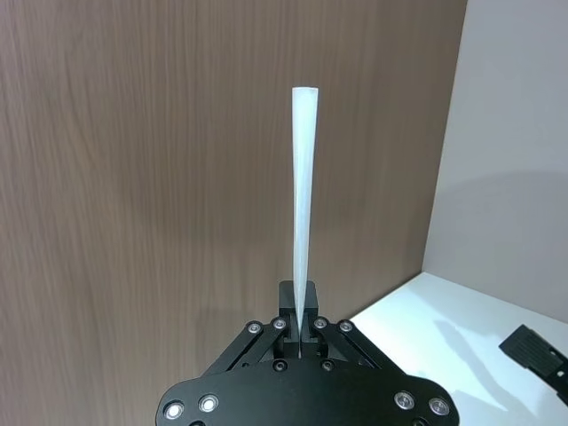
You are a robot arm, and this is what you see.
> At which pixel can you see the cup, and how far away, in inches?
I can't see the cup here.
> Point to the wood wall.
<159, 177>
> Give an estimate of the distance between the point at <537, 256> and the point at <323, 250>.
Roughly 15.8 in.
> Estimate the camera's range to the point at <188, 313>.
13.0 in or so.
